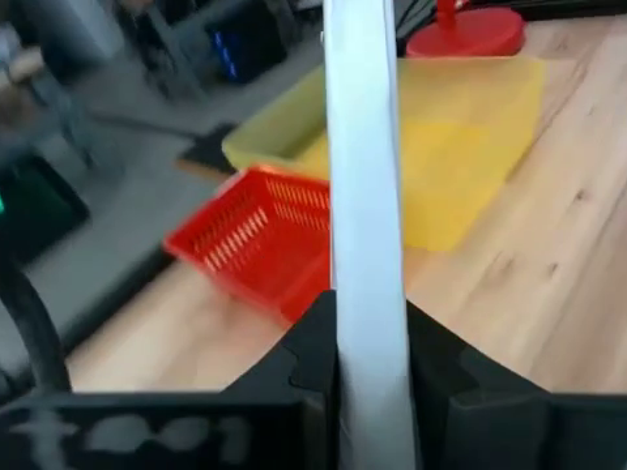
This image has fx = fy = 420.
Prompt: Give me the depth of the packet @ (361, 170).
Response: 8.3 cm

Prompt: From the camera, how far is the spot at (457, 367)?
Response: 6.7 cm

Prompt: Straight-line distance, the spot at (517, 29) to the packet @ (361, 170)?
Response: 54.3 cm

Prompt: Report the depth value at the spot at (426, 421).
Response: 7.3 cm

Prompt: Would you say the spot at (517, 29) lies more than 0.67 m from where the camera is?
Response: no

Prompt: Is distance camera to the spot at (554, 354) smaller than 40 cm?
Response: yes

